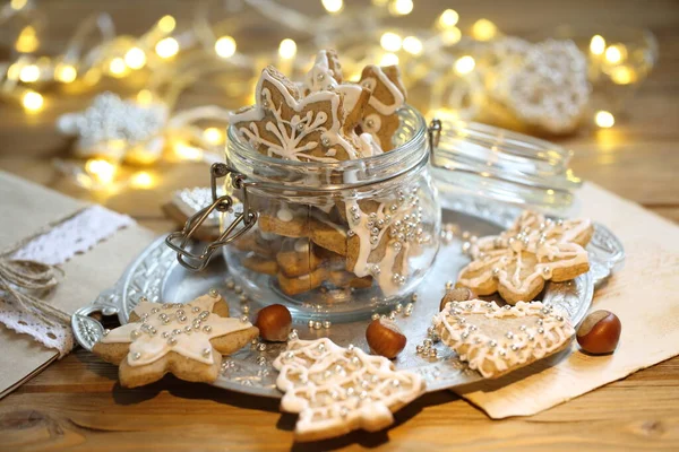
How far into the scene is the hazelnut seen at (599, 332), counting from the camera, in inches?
around 21.3 inches
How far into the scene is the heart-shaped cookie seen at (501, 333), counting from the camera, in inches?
around 20.9 inches
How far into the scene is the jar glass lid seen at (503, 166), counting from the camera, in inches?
around 25.3 inches
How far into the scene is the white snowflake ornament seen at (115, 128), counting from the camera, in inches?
around 29.7 inches
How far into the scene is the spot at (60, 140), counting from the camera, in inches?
around 31.1 inches
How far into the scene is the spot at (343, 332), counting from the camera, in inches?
around 22.1 inches
